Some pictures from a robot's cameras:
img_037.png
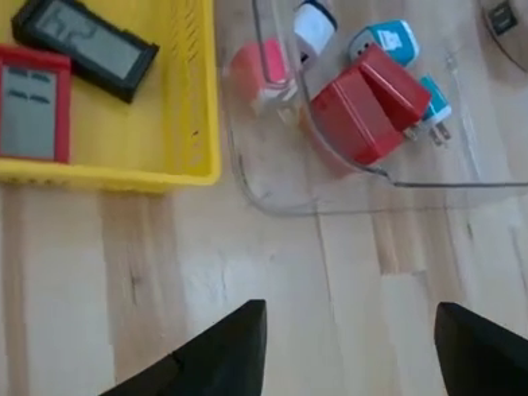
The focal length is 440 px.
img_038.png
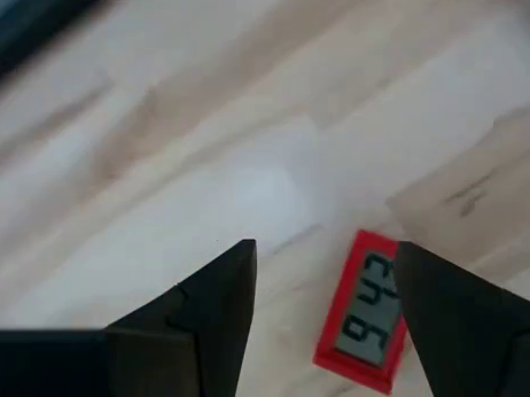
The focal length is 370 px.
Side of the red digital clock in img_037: left.
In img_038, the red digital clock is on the right.
